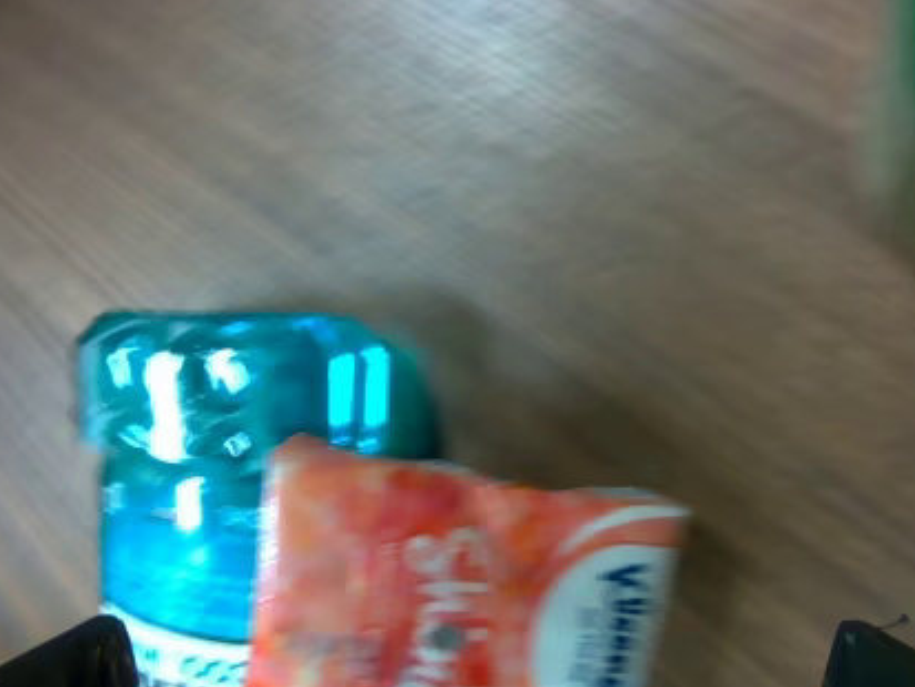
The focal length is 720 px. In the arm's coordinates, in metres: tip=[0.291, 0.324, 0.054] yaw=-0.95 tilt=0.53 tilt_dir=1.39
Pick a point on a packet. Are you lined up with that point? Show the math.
Packet: at (459, 590)
Where the gripper would land: (538, 593)
Offset right in the picture ≈ -0.012 m
Offset up in the picture ≈ 0.000 m
Picture right, in the arm's axes = (cos(yaw), sin(yaw)) = (cos(-0.95), sin(-0.95)) = (0.582, -0.813)
Picture up, in the arm's axes = (-sin(yaw), cos(yaw)) = (0.813, 0.582)
Move = offset right × picture right + offset up × picture up = -0.012 × (0.582, -0.813) + 0.000 × (0.813, 0.582) = (-0.007, 0.010) m
Goal = tip + move = (0.291, 0.324) + (-0.007, 0.010) = (0.284, 0.334) m
Distance to move = √((-0.007)² + 0.010²) = 0.012 m
Lined up (within 0.02 m)? 0.012 < 0.02, so yes
